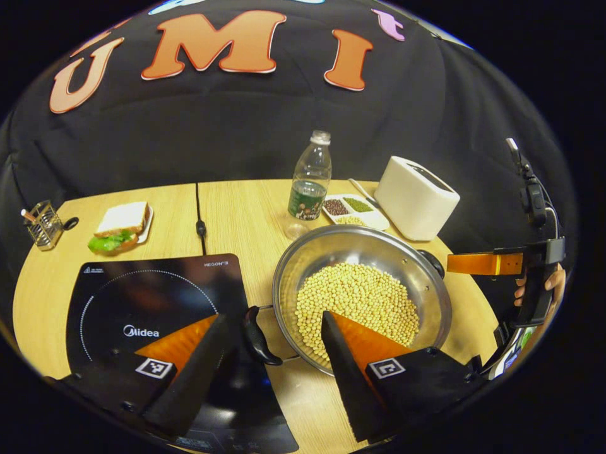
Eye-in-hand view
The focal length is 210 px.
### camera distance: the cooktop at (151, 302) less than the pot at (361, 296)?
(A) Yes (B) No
(A)

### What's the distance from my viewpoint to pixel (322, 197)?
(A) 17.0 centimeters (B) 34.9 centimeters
(B)

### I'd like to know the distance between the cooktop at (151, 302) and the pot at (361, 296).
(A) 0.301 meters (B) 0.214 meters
(A)

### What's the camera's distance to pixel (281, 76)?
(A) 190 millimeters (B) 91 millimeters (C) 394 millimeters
(C)

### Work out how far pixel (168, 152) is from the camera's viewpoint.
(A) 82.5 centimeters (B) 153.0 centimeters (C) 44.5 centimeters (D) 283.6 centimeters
(C)

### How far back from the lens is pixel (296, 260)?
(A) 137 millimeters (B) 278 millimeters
(B)

